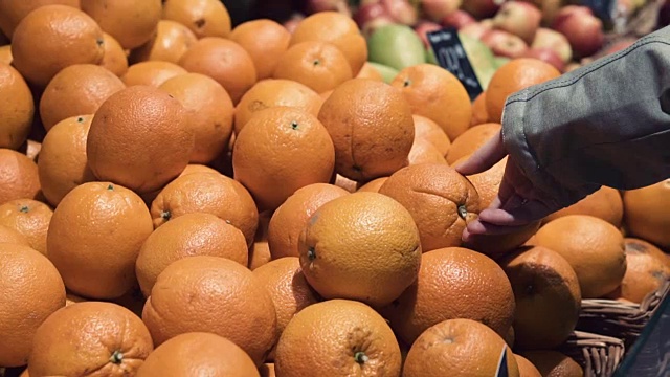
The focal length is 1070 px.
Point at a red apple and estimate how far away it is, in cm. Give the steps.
Location: (580, 29)
Opposite edges: (562, 8), (598, 49)
Apparent span = sqrt((598 - 562)^2 + (49 - 8)^2) = 55 px
True span: about 6.6 cm
Distance from the camera = focal length * true span / apparent span = 1070 * 6.6 / 55 = 128.4 cm
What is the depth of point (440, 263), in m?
0.62
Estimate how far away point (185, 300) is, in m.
0.56
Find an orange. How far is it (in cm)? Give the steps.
Location: (453, 294)
Opposite edges: (383, 309), (509, 282)
Apparent span = sqrt((509 - 383)^2 + (309 - 282)^2) = 129 px
True span: about 7.3 cm
Distance from the camera = focal length * true span / apparent span = 1070 * 7.3 / 129 = 60.6 cm
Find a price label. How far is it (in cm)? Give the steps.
Location: (454, 59)
Opposite edges: (437, 30), (478, 94)
Apparent span = sqrt((478 - 437)^2 + (94 - 30)^2) = 76 px
True span: about 6.9 cm
Distance from the camera = focal length * true span / apparent span = 1070 * 6.9 / 76 = 97.1 cm
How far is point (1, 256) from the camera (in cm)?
59.6
